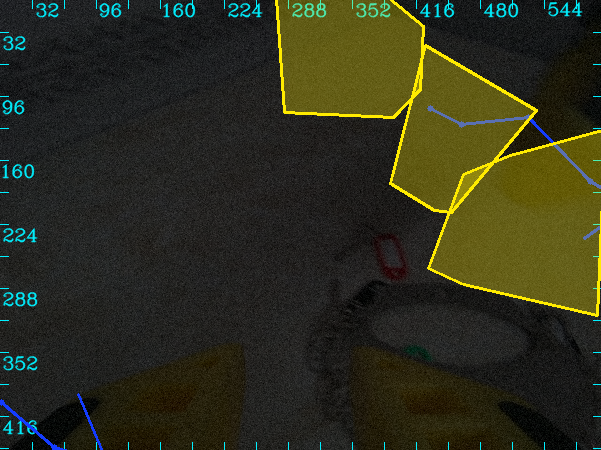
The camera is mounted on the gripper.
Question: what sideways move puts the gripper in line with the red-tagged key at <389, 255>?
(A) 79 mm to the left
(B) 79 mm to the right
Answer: B

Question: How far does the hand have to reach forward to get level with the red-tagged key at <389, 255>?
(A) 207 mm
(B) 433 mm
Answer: A

